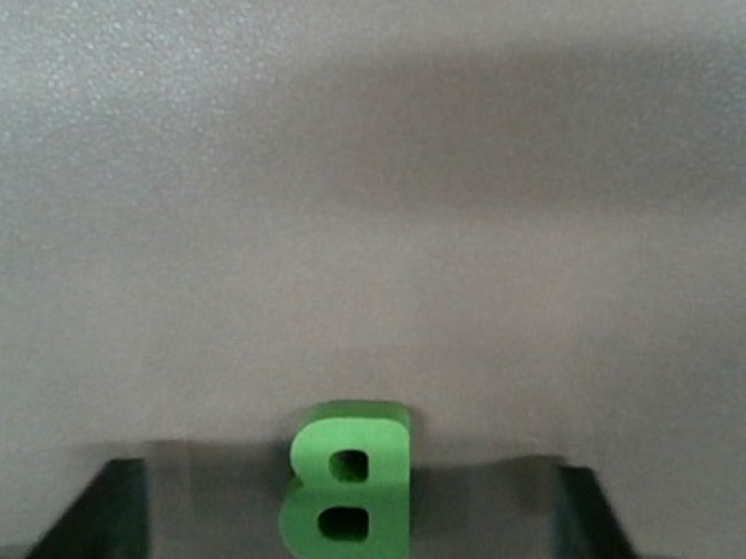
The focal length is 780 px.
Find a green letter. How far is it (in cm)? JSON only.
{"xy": [345, 513], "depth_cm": 15.2}
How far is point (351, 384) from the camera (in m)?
0.150
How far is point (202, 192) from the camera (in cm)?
14.5
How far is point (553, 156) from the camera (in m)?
0.142
